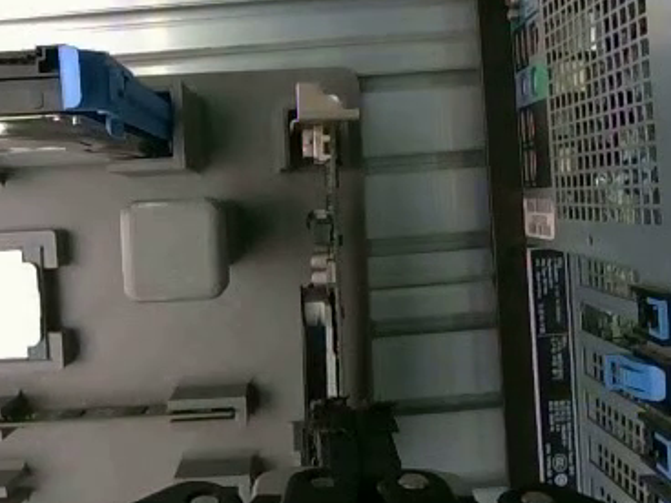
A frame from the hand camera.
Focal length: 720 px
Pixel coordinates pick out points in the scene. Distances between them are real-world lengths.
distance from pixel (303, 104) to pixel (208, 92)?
Just about 0.131 m.

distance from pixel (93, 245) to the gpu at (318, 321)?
Just about 0.129 m.

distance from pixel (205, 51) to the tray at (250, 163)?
Just about 0.059 m.

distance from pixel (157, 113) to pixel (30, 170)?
Just about 0.095 m.

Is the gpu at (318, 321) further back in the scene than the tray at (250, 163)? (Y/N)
N

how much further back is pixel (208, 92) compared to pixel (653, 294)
Roughly 0.122 m farther from the camera.

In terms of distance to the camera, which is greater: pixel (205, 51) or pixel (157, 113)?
Pixel (205, 51) is the farther one.

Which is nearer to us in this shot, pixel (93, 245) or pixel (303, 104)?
Pixel (303, 104) is the nearer one.

